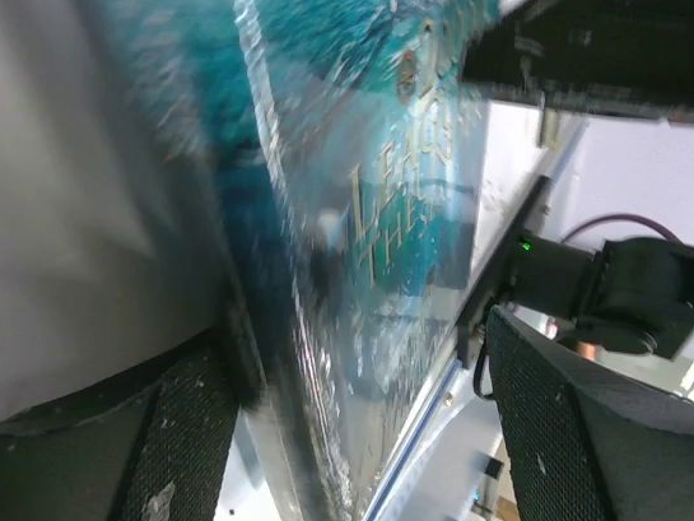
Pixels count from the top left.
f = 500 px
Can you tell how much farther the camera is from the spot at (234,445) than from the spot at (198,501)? 5.8 centimeters behind.
